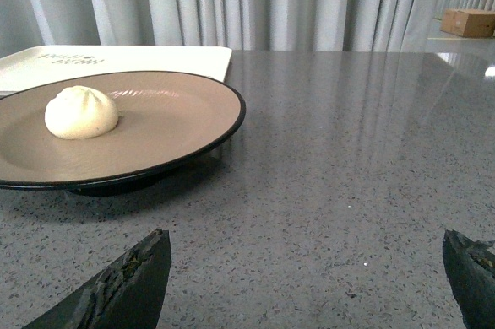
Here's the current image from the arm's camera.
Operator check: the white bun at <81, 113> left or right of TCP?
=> I'm going with left.
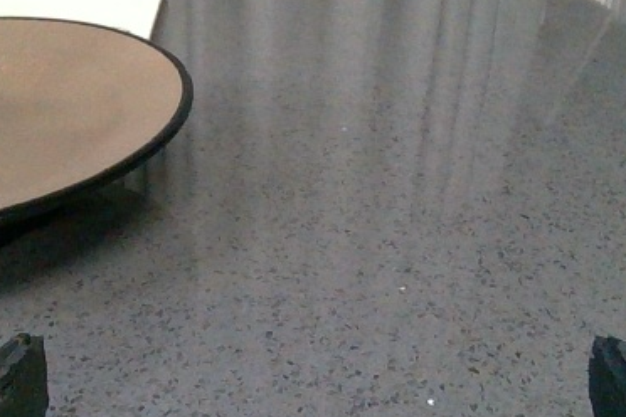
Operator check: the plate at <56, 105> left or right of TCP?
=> I'm going with left.
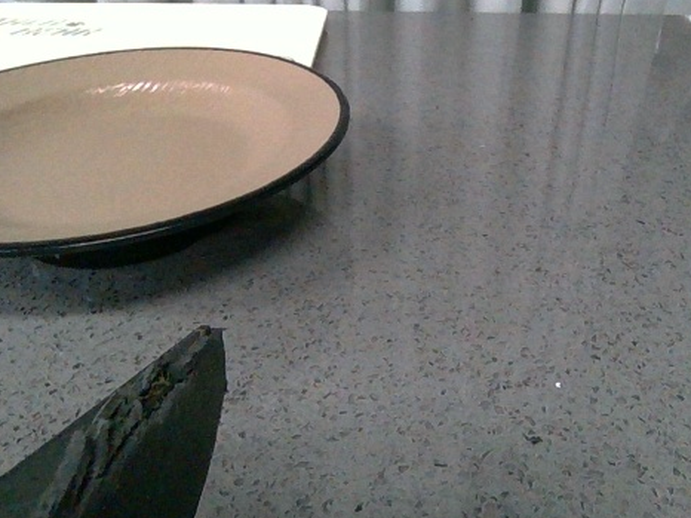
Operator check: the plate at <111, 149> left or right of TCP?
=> I'm going with left.
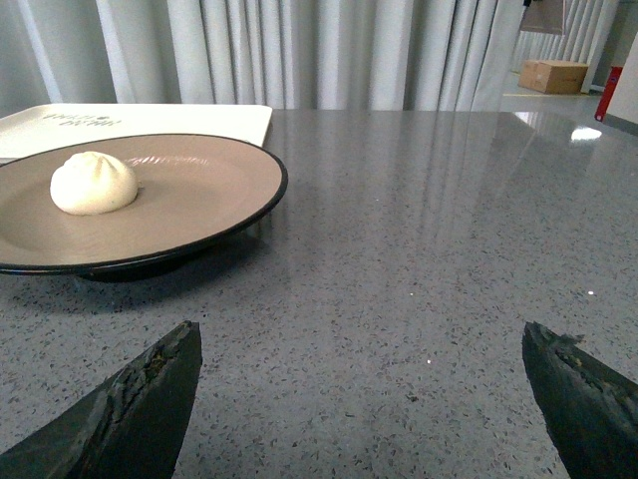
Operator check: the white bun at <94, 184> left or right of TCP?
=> I'm going with left.
